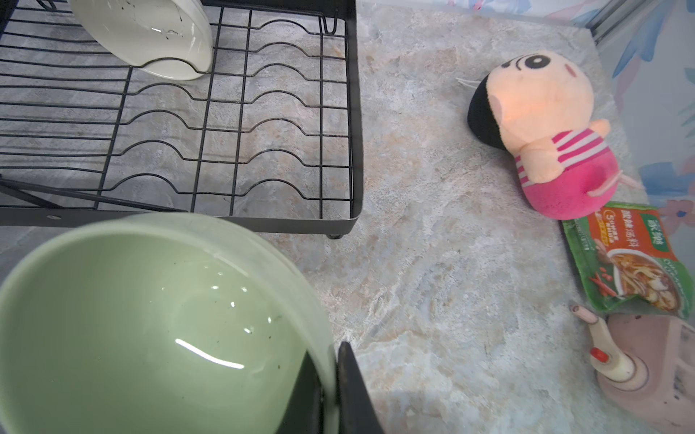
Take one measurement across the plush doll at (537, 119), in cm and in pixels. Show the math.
Actual size ≈ 17.5 cm
Edges: (508, 61), (585, 215)
Apparent size = √((585 − 508)² + (215 − 61)²) = 172 px
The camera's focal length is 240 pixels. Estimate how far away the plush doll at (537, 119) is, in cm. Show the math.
Depth = focal length × actual size / apparent size = 240 × 17.5 / 172 = 24.4 cm
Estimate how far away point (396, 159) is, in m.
0.308
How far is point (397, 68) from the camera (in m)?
0.351
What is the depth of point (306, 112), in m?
0.308
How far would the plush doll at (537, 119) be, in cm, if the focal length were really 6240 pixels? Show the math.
Depth = focal length × actual size / apparent size = 6240 × 17.5 / 172 = 634.9 cm
